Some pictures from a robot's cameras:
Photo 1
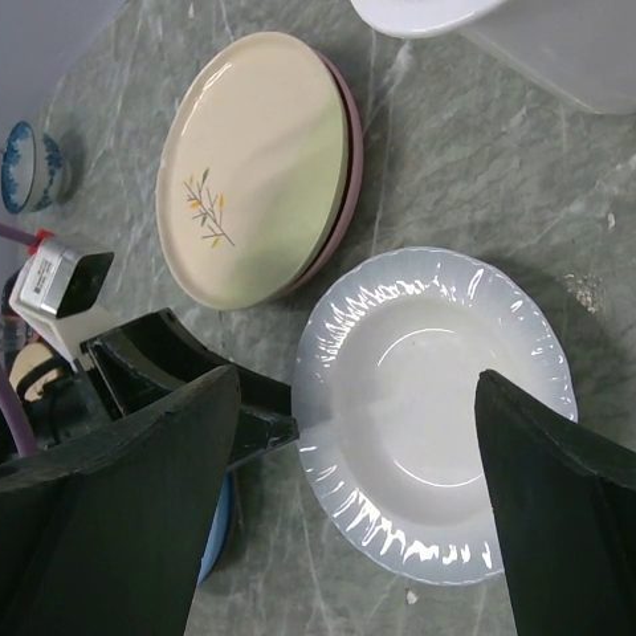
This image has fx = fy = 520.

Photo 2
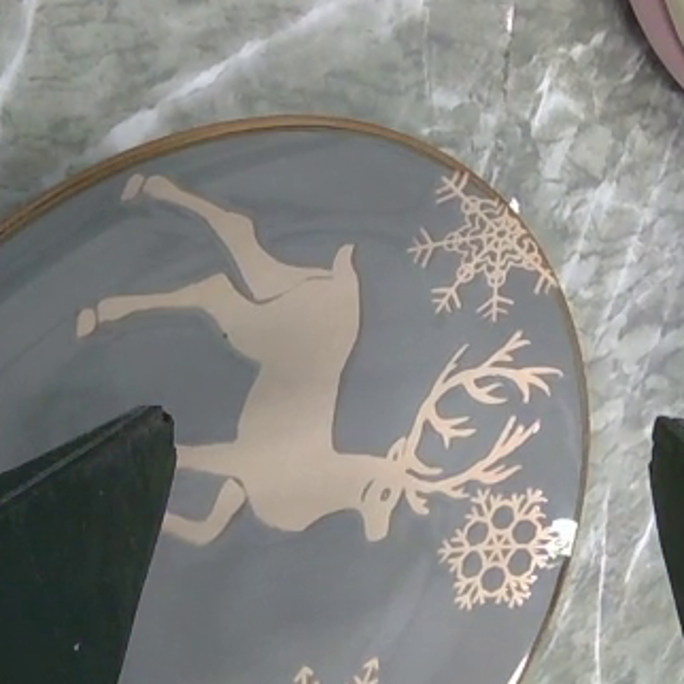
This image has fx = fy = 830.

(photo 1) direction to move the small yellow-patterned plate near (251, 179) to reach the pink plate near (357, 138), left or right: right
